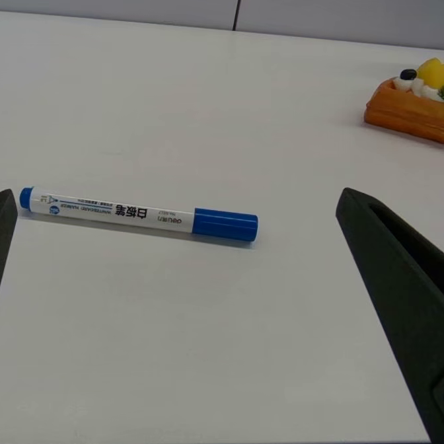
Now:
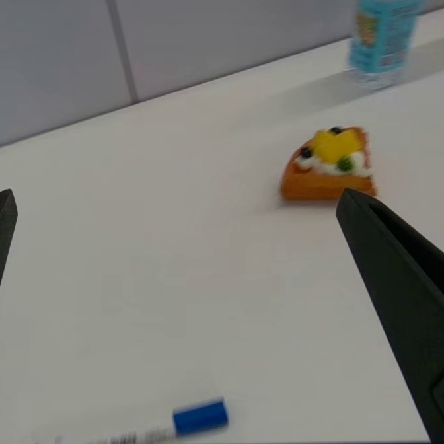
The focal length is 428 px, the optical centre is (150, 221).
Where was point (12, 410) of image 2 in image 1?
[16, 170]
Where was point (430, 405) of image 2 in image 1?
on the gripper
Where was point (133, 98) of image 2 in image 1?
[233, 26]
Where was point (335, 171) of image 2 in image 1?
[437, 96]
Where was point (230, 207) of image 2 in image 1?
[306, 112]
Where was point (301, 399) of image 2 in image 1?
[342, 255]
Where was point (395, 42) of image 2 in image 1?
out of view
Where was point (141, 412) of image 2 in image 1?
[156, 211]
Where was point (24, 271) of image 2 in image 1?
[76, 92]
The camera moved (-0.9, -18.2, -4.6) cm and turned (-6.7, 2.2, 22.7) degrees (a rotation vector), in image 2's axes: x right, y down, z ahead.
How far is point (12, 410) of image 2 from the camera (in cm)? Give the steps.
Match in image 1: (16, 170)
Lens distortion: small
Corrected for the turn = (16, 170) rotated by (6.7, -2.2, -22.7) degrees = (-23, 180)
Shift in y = 180 - 410 = -230 px
Pixels from centre = 180 - 221 = -41 px
Depth = (focal length · move down - pixels from centre · move ahead) / shift = (428 · (-18.2) - (-41) · (-4.6)) / (-230) = (-7789.6 - 188.6) / (-230) = -7978.2 / (-230) = 34.7 cm
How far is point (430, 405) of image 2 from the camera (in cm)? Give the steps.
Match in image 1: it moves with the camera, so can't triangulate
Estimated depth ≈ 8.2 cm
